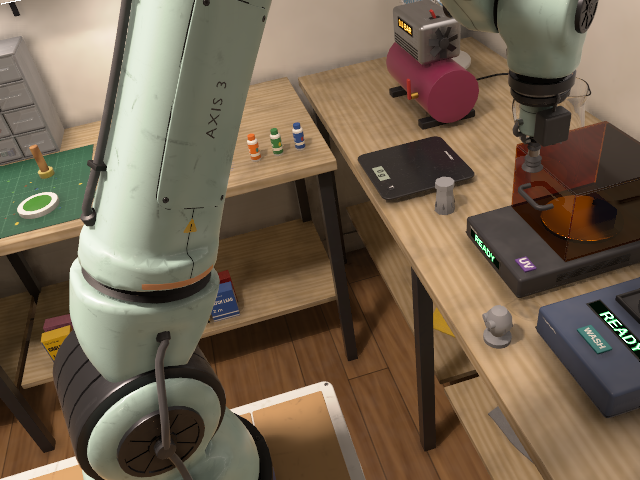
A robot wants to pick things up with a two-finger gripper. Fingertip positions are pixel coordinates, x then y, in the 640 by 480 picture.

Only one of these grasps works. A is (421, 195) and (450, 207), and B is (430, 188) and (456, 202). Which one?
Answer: B

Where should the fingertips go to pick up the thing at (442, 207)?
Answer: [[430, 194], [458, 194]]

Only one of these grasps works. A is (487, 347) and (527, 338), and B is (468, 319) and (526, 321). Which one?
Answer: B

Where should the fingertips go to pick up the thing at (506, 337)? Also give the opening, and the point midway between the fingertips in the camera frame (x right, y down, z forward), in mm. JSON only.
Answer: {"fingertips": [[482, 330], [517, 324]], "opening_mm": 55, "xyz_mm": [283, 137, 907]}

